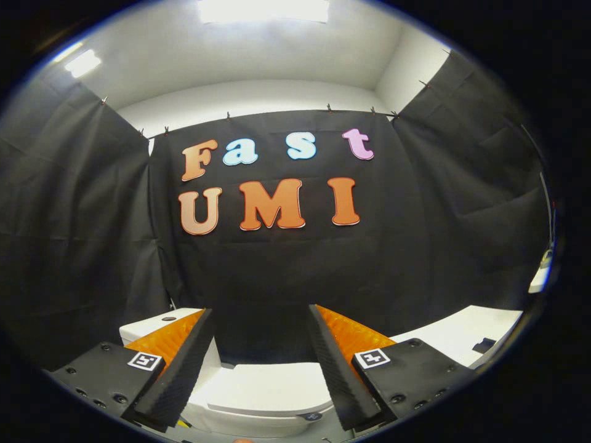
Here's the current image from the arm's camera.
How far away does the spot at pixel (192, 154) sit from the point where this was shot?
49.1 inches

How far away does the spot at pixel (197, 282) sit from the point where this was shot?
43.3 inches

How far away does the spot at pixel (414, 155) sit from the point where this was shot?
48.6 inches

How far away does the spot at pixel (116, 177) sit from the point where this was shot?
35.3 inches

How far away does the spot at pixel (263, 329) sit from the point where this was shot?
41.4 inches

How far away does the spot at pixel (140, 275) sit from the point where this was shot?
38.7 inches

